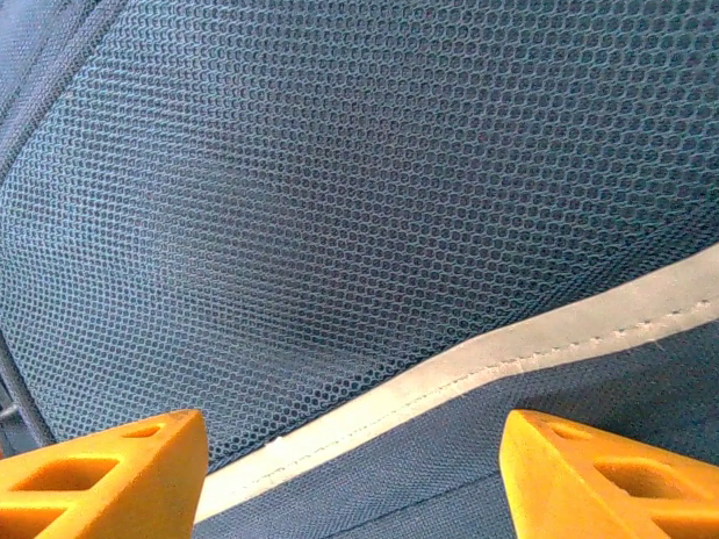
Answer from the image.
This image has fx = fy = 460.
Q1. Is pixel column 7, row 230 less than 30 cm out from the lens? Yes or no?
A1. yes

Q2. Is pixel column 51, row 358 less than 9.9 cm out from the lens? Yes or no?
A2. no

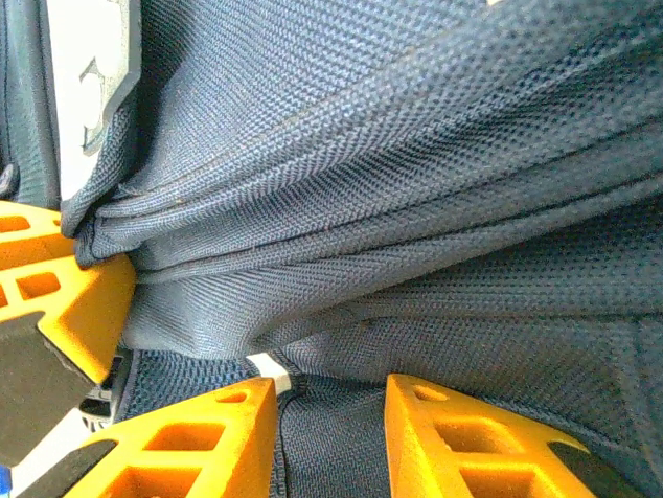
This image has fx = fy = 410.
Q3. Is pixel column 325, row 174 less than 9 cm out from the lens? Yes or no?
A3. yes

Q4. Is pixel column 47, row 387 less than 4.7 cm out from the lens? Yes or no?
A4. no

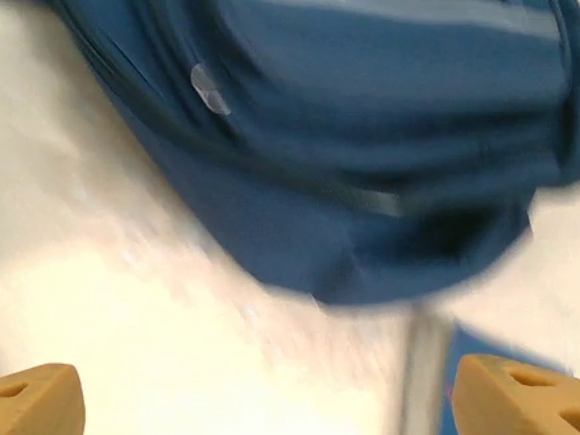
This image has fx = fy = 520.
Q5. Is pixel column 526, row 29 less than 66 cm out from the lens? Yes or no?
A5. yes

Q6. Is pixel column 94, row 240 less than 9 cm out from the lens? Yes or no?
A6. no

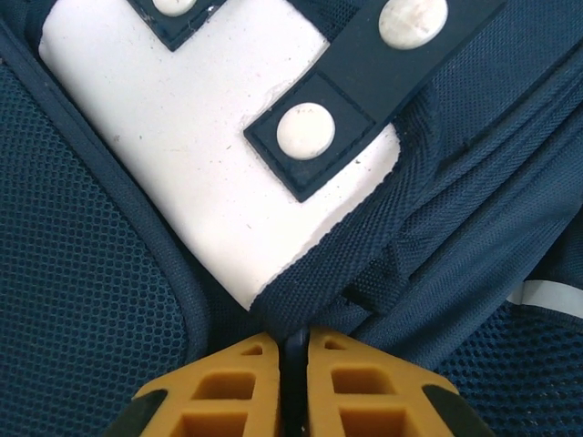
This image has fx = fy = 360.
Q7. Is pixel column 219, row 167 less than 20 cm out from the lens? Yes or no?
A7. yes

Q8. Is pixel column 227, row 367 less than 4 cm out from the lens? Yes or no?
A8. no

